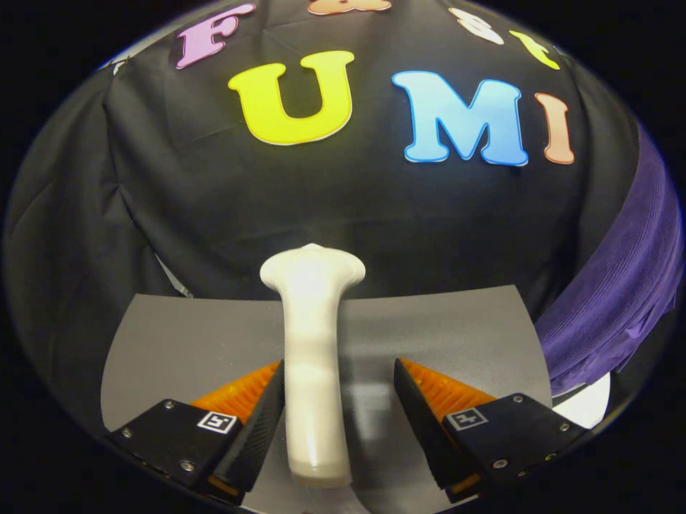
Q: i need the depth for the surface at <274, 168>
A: Maybe 0.490 meters.
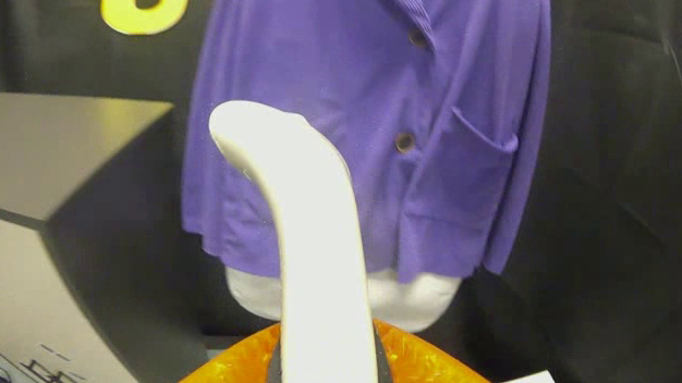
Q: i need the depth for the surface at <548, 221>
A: Maybe 0.686 meters.
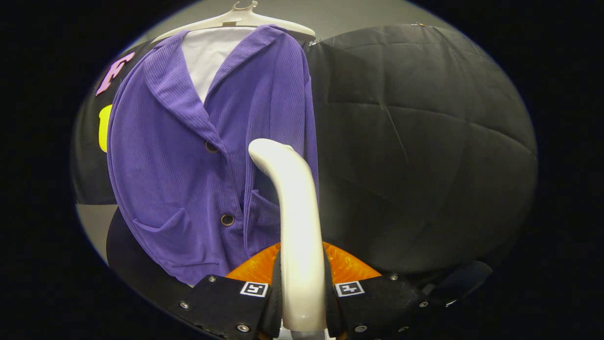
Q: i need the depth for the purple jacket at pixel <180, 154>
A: Maybe 0.161 meters.
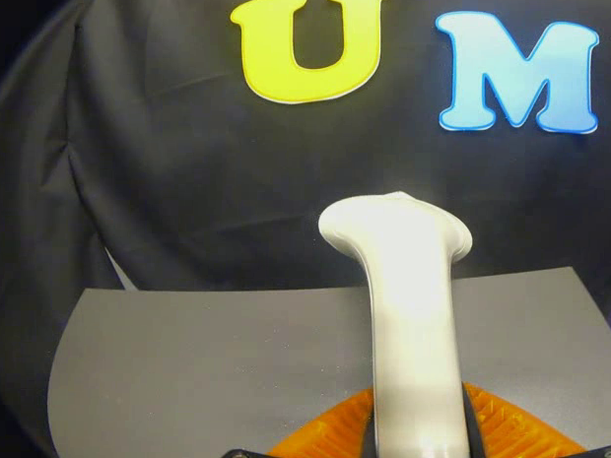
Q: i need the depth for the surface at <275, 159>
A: Maybe 0.604 meters.
